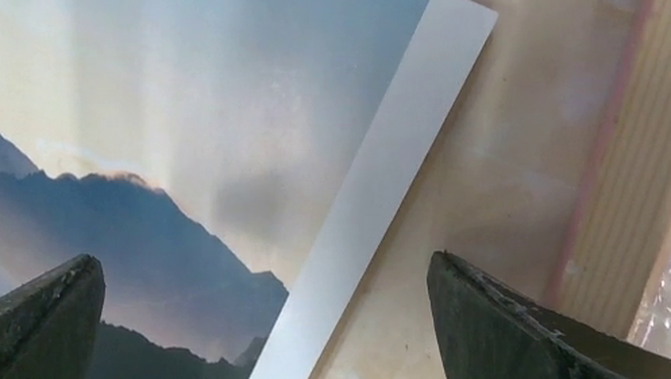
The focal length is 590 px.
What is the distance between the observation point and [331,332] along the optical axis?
0.164 m

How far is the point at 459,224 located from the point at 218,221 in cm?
6.8

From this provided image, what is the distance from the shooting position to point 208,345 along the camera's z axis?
0.181m

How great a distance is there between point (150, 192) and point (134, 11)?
0.053m

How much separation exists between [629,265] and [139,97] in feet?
0.440

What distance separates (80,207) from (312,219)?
0.082 metres

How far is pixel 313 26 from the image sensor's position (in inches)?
5.72

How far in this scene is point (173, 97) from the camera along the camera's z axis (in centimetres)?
16.4

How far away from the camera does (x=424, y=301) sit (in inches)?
6.01

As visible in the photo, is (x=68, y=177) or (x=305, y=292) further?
(x=68, y=177)

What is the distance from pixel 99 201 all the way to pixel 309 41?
8.8cm

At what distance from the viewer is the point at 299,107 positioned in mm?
152

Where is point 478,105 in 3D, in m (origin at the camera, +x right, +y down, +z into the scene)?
(0.032, -0.019, 0.137)

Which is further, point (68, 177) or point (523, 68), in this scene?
point (68, 177)

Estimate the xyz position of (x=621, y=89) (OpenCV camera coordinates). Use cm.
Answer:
(5.9, -2.1, 12.6)

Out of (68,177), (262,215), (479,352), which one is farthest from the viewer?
(68,177)

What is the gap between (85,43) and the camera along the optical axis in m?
0.170

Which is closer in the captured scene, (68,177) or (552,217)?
(552,217)

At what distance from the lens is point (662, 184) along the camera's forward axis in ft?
0.420

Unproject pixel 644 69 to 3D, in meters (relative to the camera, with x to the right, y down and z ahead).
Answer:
(0.062, -0.024, 0.124)

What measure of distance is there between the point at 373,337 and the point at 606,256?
61mm

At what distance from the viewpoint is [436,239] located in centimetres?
14.8

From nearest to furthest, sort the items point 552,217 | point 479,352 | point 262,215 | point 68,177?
point 479,352, point 552,217, point 262,215, point 68,177
